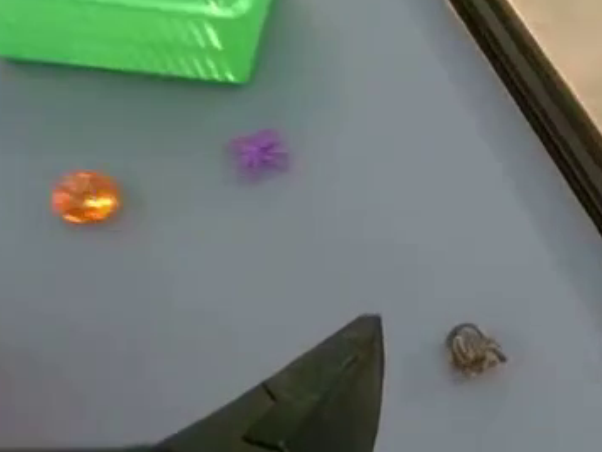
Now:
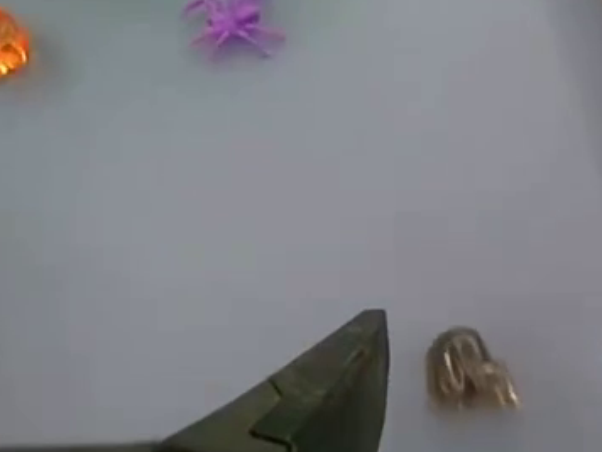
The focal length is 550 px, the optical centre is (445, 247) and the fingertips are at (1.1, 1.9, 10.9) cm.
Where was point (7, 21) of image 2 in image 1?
[101, 180]
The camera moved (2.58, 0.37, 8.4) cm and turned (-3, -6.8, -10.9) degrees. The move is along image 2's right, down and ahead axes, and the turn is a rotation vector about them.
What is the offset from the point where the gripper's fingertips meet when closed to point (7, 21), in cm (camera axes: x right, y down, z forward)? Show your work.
In image 1: (101, 180)
Lens distortion: small
With the camera's turn undone = (101, 180) rotated by (3, 6.8, 10.9) degrees = (203, 101)
Disparity in x = 203 - 7 = 196 px
Pixels from centre = 203 - 445 = -242 px
Depth = (focal length · move right - pixels from centre · move ahead) / disparity = (550 · 2.58 - (-242) · 8.4) / 196 = (1419 - (-2032.8)) / 196 = 3451.8 / 196 = 17.6 cm
Right of the camera ≈ -14.2 cm
Down from the camera ≈ -7.3 cm
Offset = (right, down, depth) - fingertips = (-14.2, -7.3, 17.6) - (1.1, 1.9, 10.9) = (-15.3, -9.2, 6.7) cm
If I closed now, would that point be between the fingertips? no
